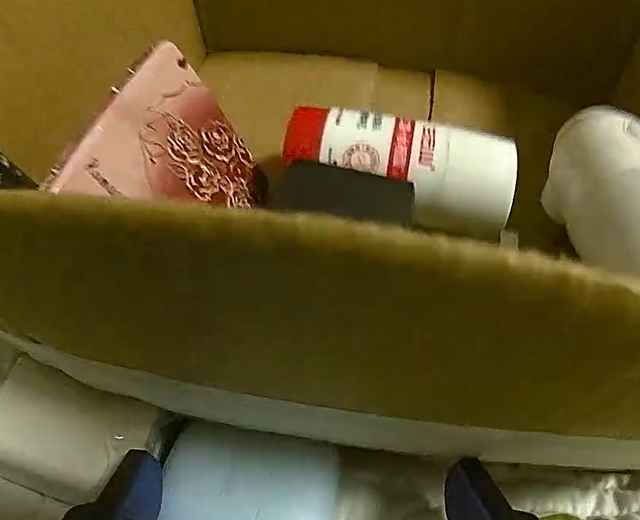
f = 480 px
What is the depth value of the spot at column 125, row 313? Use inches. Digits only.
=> 2.6
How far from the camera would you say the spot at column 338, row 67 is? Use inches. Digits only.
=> 8.7
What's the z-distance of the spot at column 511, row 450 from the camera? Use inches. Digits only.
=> 3.6
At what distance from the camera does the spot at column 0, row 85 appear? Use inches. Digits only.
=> 4.3
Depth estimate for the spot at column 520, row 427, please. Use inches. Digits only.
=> 2.9
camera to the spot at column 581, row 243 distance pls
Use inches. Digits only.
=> 5.0
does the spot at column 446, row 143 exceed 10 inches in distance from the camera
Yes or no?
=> no
